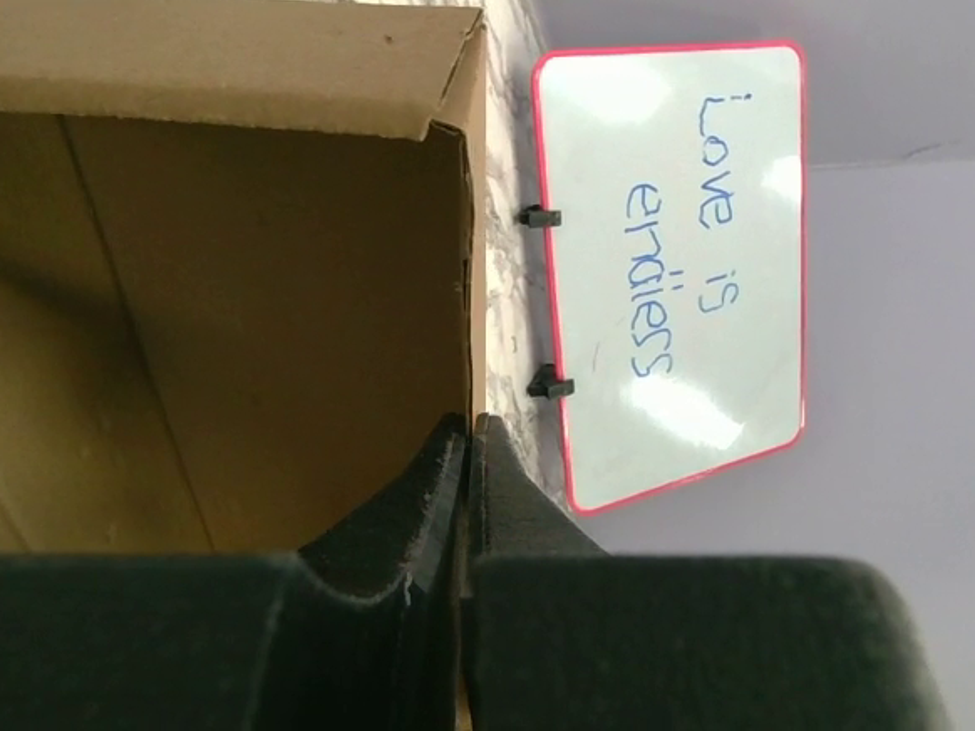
Which way, left or right, should the cardboard @ x=136, y=232 be dragged across the image to reach the whiteboard @ x=669, y=123? Right.
With respect to the camera, is the cardboard @ x=136, y=232 moved farther or closer when it's brought to the whiteboard @ x=669, y=123? Farther.
